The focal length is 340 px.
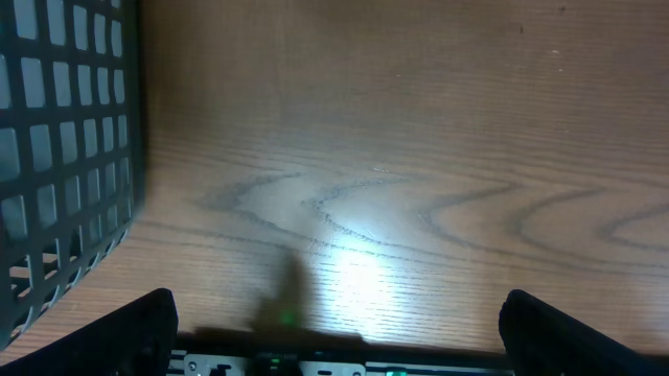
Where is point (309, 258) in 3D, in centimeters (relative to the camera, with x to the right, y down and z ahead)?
(-2.8, 7.5, 36.4)

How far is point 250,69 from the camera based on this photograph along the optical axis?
31.5 cm

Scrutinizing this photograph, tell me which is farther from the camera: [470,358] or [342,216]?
[470,358]

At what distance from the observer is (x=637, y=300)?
375 mm

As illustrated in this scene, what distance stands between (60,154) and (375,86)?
0.813 ft

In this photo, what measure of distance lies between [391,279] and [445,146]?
0.501ft

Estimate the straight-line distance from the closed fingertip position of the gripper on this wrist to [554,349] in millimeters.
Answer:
53

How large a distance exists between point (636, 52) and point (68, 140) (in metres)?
0.468

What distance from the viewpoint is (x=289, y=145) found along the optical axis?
333mm

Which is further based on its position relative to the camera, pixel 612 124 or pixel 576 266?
pixel 576 266

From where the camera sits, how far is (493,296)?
375mm

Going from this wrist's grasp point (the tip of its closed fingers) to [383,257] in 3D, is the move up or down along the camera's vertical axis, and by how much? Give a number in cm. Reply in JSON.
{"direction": "down", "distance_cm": 4.0}

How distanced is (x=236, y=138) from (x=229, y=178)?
41mm

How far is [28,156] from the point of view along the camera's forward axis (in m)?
0.185

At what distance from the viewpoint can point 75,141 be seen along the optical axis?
0.737 ft

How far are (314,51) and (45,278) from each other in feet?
0.860

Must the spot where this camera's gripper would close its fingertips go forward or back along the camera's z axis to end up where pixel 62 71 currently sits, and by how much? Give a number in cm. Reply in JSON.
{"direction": "forward", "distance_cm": 11.0}

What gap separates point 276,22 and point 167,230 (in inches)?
9.28

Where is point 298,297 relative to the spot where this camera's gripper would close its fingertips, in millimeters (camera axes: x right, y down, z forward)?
(-41, 86, 281)

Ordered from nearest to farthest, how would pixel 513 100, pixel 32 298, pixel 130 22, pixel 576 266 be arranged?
1. pixel 32 298
2. pixel 130 22
3. pixel 513 100
4. pixel 576 266

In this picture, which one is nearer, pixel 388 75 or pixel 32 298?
pixel 32 298

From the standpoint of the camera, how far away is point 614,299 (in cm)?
37.4

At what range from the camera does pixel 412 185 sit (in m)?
0.343

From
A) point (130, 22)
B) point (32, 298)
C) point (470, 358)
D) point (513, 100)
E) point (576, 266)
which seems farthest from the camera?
point (470, 358)

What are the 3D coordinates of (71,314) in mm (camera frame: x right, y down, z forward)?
(-302, 144, 383)

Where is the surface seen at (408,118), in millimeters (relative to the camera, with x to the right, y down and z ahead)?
(69, -68, 326)

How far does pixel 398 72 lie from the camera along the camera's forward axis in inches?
12.40
